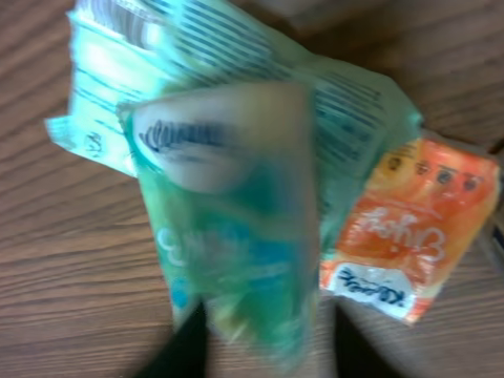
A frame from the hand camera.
(1) Ranking the objects by how close they appear to the image's bottom edge, closest first, does the green packet seen at (221, 140) rank above the orange packet seen at (423, 208)?
1. yes
2. no
Solution: 2
(2) If this photo were cropped to just its right half, would most of the orange packet seen at (423, 208) survive the crop?
1. yes
2. no
Solution: 1
(3) Moving sideways at a steady speed, the orange packet seen at (423, 208) would exit the picture slowest by heading which way, right or left?
1. left
2. right
Solution: 1
